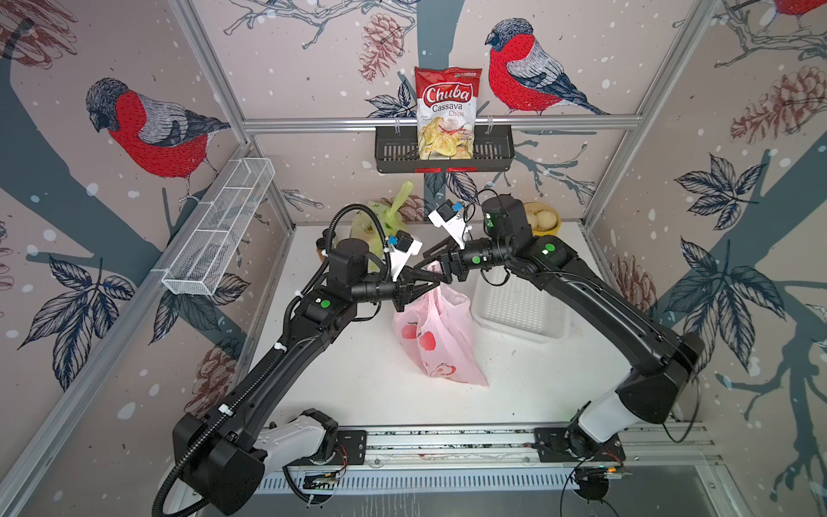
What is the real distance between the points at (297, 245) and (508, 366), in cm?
85.5
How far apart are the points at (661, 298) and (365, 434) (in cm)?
89.8
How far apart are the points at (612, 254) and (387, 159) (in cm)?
86.4
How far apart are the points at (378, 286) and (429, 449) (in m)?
0.456
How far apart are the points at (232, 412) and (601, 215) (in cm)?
126.8
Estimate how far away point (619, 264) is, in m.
1.097
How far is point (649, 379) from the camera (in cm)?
43.5
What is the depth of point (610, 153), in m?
1.077
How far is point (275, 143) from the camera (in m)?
1.021
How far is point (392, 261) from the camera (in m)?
0.588
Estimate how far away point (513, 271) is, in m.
0.539
